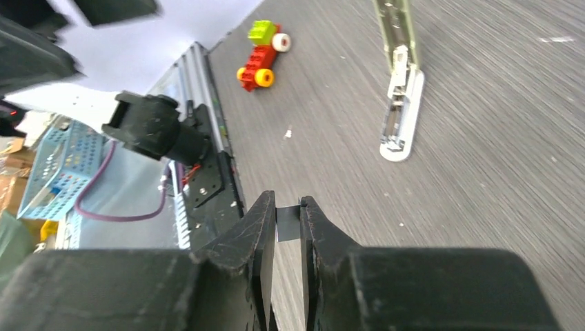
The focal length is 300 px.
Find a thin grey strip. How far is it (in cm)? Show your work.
Position in the image: (288, 225)
Endpoints: (288, 206), (288, 240)
Size in the image = 240 − 206 = 34 px
True size ≈ 1.7 cm
Depth = focal length × true size / size in the image = 300 × 1.7 / 34 = 15.0 cm
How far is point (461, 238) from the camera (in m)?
0.255
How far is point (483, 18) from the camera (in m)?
0.310
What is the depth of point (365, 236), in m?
0.305
